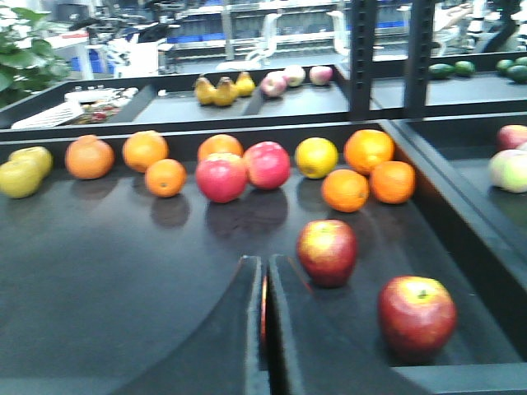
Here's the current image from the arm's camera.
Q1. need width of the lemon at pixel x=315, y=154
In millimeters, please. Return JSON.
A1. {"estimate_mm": 87}

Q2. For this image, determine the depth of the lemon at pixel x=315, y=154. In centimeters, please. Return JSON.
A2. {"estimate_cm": 80.8}

